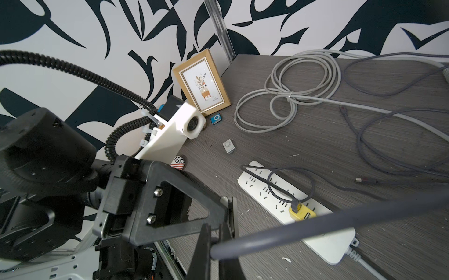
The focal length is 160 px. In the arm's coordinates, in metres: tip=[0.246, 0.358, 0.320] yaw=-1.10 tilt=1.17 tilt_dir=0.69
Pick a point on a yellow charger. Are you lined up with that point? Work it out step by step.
Yellow charger: pixel (301, 211)
Spot straight below the gripper: (217, 230)
Error right in the image ≈ 0.046 m
Error up in the image ≈ 0.059 m
Image right, in the arm's axes = (cos(yaw), sin(yaw)) = (cos(-1.10), sin(-1.10)) = (0.454, -0.891)
Image up, in the arm's axes = (-sin(yaw), cos(yaw)) = (0.891, 0.454)
Move = error right × image right + error up × image up = 0.046 × (0.454, -0.891) + 0.059 × (0.891, 0.454) = (0.073, -0.014) m
Target = tip + move = (0.246, 0.358) + (0.073, -0.014) = (0.319, 0.344) m
Distance to move = √(0.073² + (-0.014)²) = 0.074 m
Lined up (within 0.02 m)? 0.074 ≥ 0.02, so no
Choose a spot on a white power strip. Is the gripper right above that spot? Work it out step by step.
White power strip: pixel (264, 191)
Spot straight below the gripper: (217, 230)
Error right in the image ≈ -0.017 m, ignoring height (the point only appears right of the landing spot because of the viewpoint)
Error up in the image ≈ 0.116 m
Image right, in the arm's axes = (cos(yaw), sin(yaw)) = (cos(-1.10), sin(-1.10)) = (0.454, -0.891)
Image up, in the arm's axes = (-sin(yaw), cos(yaw)) = (0.891, 0.454)
Move = error right × image right + error up × image up = -0.017 × (0.454, -0.891) + 0.116 × (0.891, 0.454) = (0.096, 0.068) m
Target = tip + move = (0.246, 0.358) + (0.096, 0.068) = (0.342, 0.426) m
Distance to move = √(0.096² + 0.068²) = 0.118 m
Lined up (within 0.02 m)? 0.118 ≥ 0.02, so no
